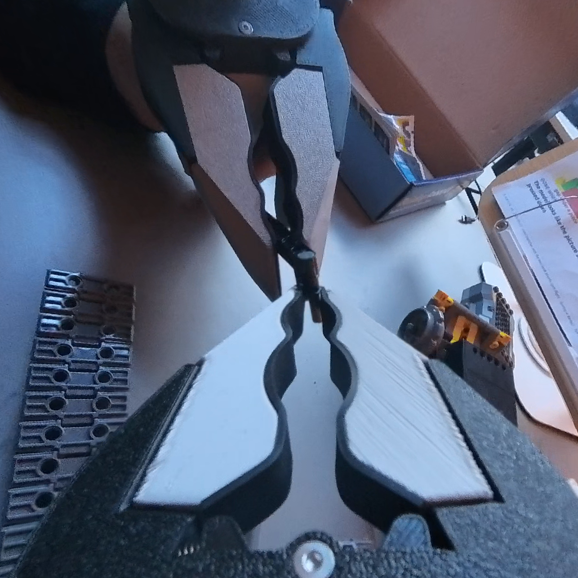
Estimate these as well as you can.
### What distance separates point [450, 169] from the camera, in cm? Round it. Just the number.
52

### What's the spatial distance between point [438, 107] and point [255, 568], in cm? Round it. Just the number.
60

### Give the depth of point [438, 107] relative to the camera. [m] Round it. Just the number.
0.52

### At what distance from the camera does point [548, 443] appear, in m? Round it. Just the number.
0.34

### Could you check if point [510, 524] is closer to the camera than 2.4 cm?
no

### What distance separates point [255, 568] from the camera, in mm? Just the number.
47

